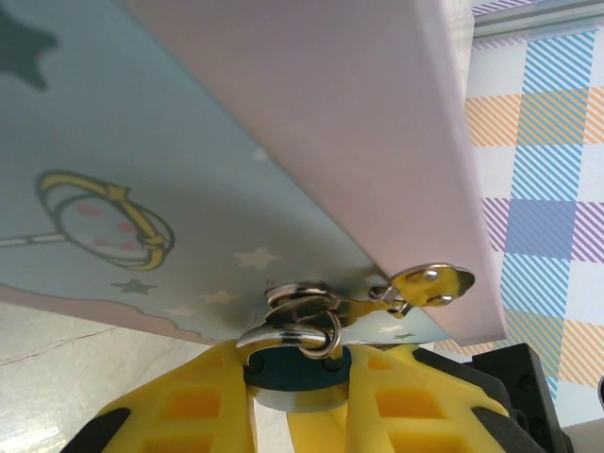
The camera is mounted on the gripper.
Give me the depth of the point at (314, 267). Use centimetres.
Maybe 6.4 centimetres.

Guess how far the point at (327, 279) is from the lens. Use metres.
Somewhere near 0.068 metres.

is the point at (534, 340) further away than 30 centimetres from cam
yep

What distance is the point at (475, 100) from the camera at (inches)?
It's roughly 25.5 inches from the lens.

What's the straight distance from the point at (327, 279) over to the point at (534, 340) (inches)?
Just about 24.6 inches.

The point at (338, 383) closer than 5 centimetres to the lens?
nope

